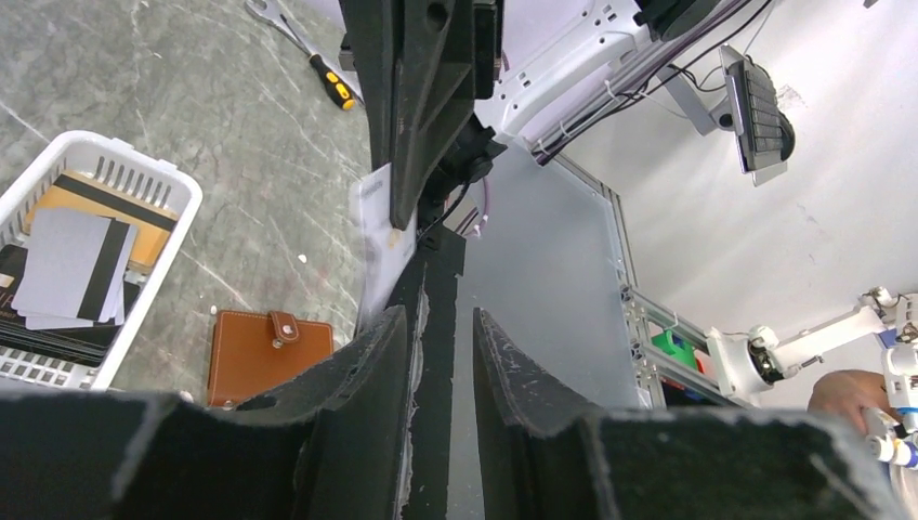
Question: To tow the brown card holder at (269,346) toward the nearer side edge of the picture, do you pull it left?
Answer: Yes.

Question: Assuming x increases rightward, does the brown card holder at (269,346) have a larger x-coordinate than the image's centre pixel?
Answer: No.

